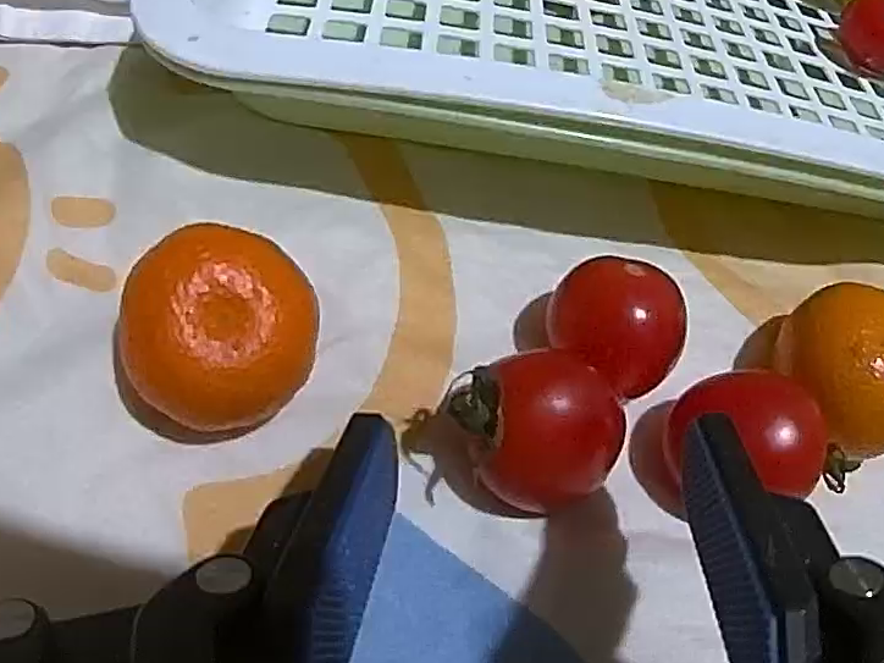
[request] How broad is the stemmed tomato (cm)? Tell me briefly.
[reply] About 3 centimeters across.
[request] which of the ribbed tangerine @ column 216, row 326 and the big tangerine @ column 863, row 365 does the camera see from farther away
Tell me briefly.
[reply] The big tangerine, it's more distant.
